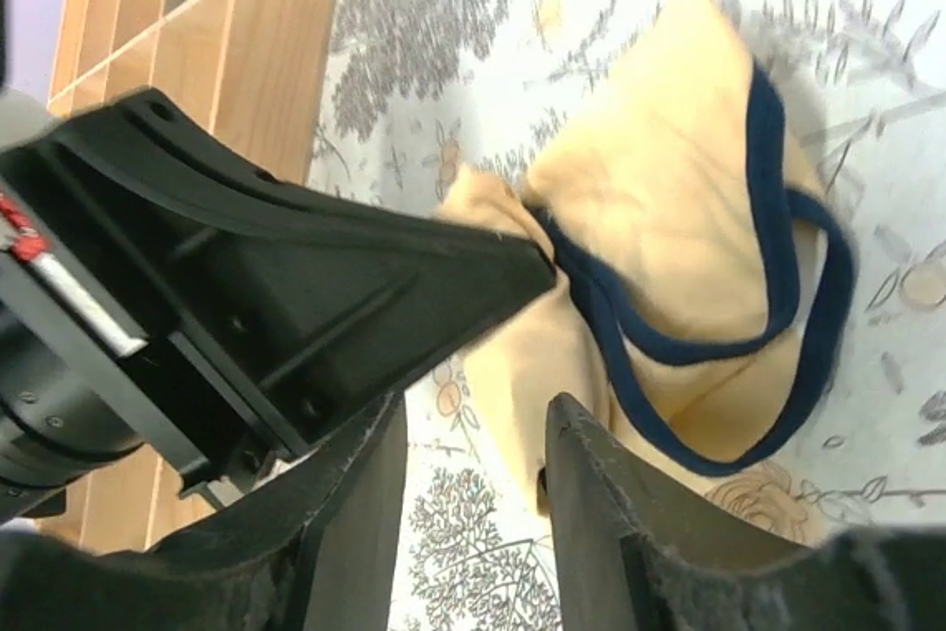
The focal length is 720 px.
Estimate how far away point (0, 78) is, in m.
0.18
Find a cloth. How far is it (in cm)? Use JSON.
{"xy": [668, 206], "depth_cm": 17.0}
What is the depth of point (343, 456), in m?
0.11
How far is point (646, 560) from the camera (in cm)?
6.8
